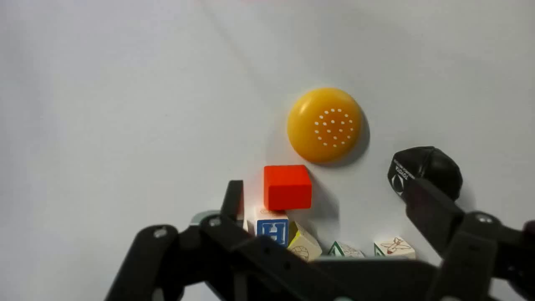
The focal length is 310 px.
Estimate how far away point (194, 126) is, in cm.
28.0
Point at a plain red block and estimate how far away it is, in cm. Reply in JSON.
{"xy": [288, 187], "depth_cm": 27.0}
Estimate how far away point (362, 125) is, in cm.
29.2
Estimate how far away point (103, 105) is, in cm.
26.7
